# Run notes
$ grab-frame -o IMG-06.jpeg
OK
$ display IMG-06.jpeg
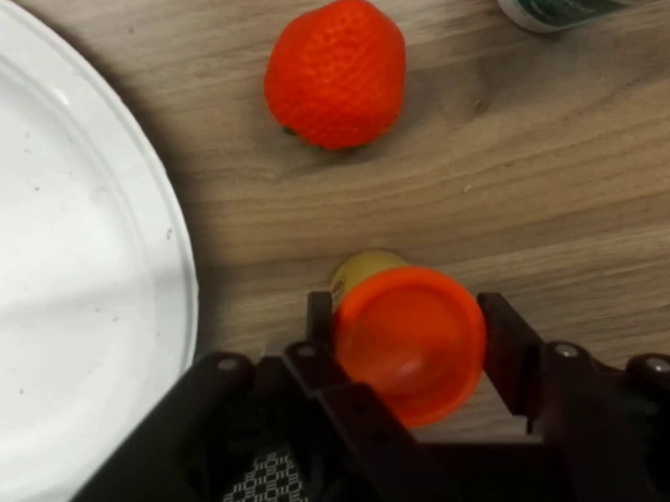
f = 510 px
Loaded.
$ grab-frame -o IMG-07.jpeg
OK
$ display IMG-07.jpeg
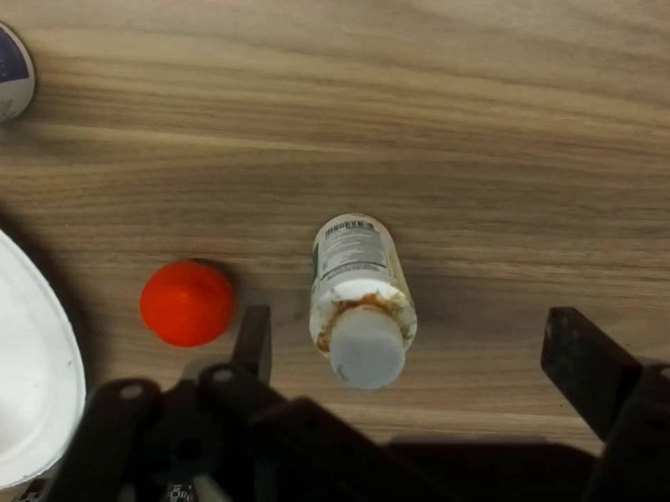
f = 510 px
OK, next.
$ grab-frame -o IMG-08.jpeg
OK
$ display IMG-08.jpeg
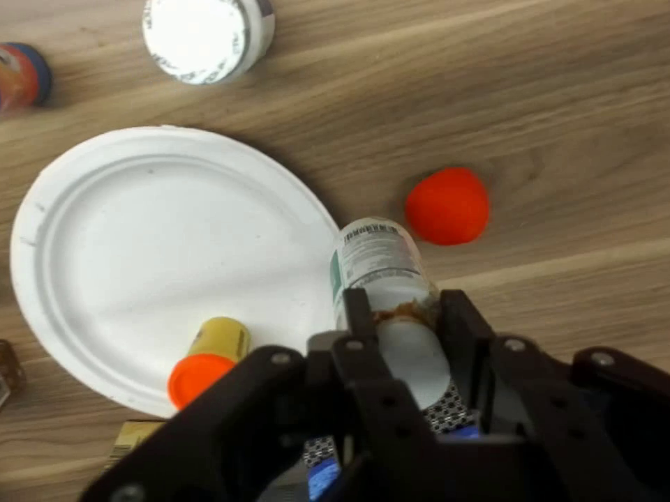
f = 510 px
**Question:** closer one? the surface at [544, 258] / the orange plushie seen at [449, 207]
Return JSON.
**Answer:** {"estimate": "orange plushie seen at [449, 207]"}

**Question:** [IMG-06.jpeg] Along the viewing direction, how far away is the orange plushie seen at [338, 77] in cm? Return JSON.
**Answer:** {"estimate_cm": 14.7}

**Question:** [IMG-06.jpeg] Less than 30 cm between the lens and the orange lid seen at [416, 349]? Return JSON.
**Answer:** {"estimate": true}

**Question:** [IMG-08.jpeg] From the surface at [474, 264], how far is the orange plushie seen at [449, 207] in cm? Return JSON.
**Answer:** {"estimate_cm": 6.8}

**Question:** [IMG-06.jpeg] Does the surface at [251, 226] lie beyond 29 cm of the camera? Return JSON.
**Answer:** {"estimate": false}

